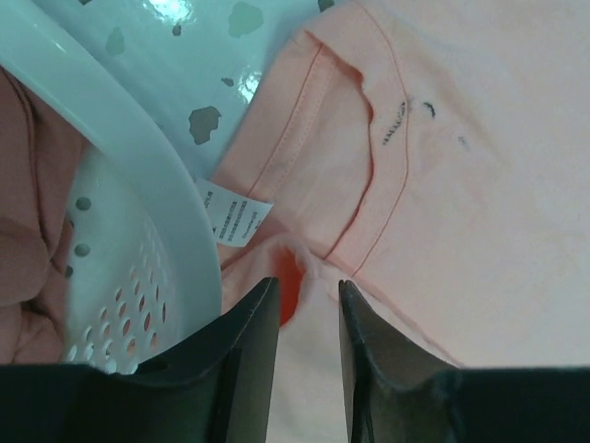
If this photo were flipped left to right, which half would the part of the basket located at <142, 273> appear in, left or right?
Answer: right
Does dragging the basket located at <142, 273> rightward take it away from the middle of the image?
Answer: no
